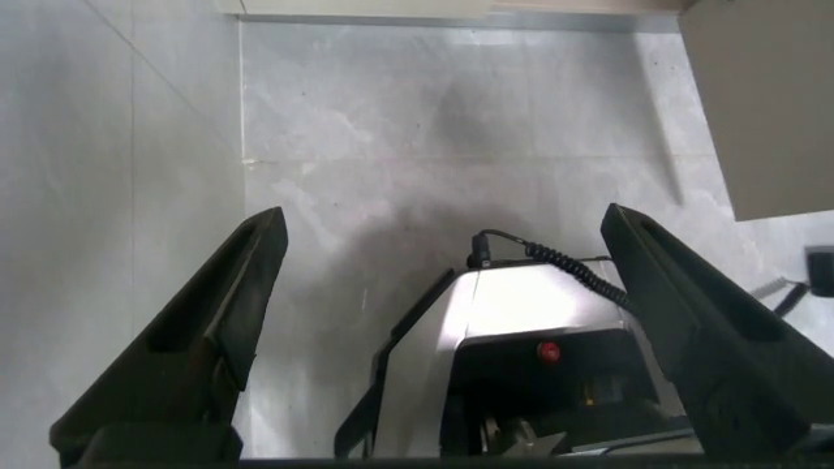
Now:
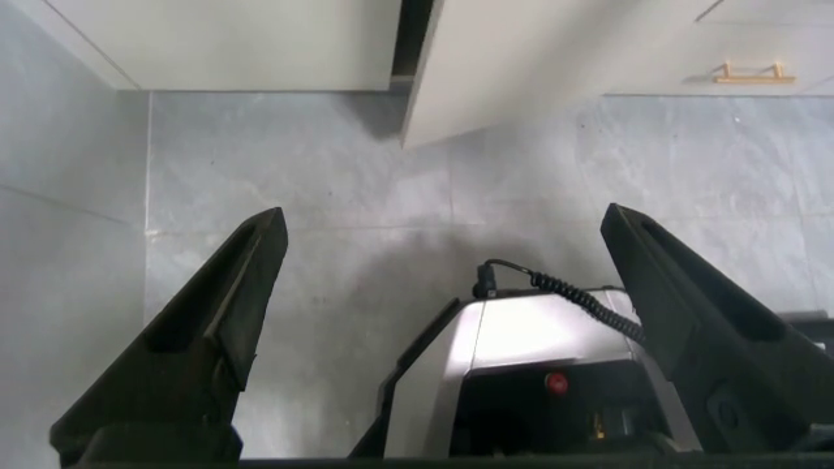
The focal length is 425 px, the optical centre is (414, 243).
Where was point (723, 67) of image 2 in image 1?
out of view
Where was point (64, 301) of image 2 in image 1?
[203, 212]
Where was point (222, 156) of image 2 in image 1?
[312, 87]
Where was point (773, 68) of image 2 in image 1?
out of view
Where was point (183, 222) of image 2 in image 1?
[278, 151]
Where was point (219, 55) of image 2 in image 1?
out of view
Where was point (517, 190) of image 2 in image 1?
[594, 125]
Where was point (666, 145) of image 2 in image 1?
hidden
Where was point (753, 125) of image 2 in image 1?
hidden
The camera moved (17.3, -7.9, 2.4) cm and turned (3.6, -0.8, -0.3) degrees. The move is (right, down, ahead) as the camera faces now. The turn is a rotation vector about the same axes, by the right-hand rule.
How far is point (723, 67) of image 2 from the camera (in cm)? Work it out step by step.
In image 1: out of view, so can't triangulate
Depth ≈ 67.7 cm
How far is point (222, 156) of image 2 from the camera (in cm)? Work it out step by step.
In image 1: (312, 87)
Lens distortion: small
With the camera's turn undone = (312, 87) rotated by (-3.6, 0.8, 0.3) degrees = (321, 117)
Shift in x = 321 - 222 = 99 px
Pixels from centre = 321 - 414 = -93 px
Depth = (focal length × move right - pixels from centre × move ahead) / shift = (425 × 17.3 - (-93) × 2.4) / 99 = (7352.5 - (-223.2)) / 99 = 7575.7 / 99 = 76.5 cm
